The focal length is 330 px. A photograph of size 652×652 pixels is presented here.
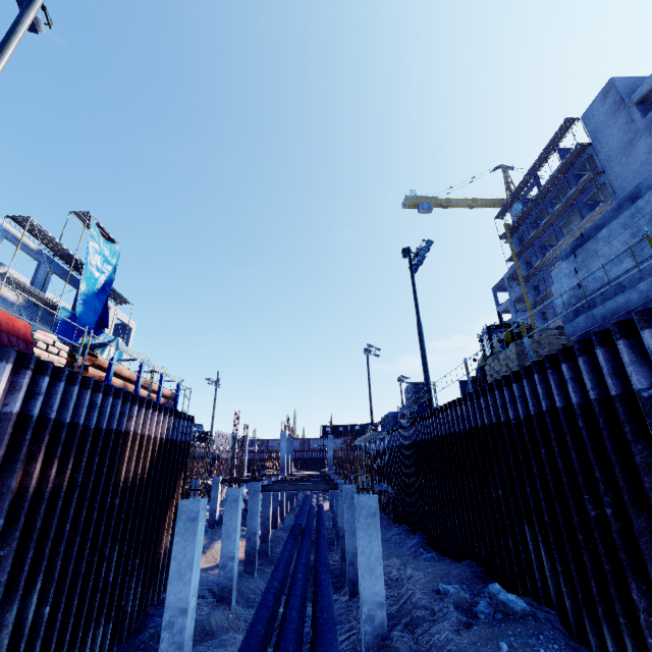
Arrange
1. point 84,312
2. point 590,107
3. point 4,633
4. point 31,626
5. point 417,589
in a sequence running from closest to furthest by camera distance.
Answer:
point 4,633 → point 31,626 → point 417,589 → point 84,312 → point 590,107

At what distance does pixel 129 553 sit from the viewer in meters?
10.7

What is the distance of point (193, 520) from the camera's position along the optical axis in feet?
29.5

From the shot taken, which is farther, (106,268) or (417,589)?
(106,268)

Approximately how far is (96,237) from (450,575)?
101 ft

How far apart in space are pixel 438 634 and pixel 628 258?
9.32m

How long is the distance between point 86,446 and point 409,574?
11745mm

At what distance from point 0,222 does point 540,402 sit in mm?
28983

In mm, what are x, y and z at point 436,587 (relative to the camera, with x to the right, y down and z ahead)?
(3581, 8467, 10562)

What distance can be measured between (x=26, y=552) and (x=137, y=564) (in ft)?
17.3

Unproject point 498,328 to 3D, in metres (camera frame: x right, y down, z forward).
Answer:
(8.79, 0.13, 16.59)

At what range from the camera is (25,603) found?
22.9ft

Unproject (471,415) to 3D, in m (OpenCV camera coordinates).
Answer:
(5.24, 3.22, 11.77)

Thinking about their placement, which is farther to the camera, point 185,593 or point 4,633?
point 185,593

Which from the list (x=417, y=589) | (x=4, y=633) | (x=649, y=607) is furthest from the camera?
(x=417, y=589)

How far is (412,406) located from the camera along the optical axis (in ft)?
73.8

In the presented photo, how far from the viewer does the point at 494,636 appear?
7.18 m

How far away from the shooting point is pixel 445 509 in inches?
568

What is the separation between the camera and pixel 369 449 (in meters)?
35.7

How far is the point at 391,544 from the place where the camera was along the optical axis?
18547 mm

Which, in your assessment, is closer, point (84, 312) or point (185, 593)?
point (185, 593)

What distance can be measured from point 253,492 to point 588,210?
42.9 m

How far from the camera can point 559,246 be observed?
37.8 meters
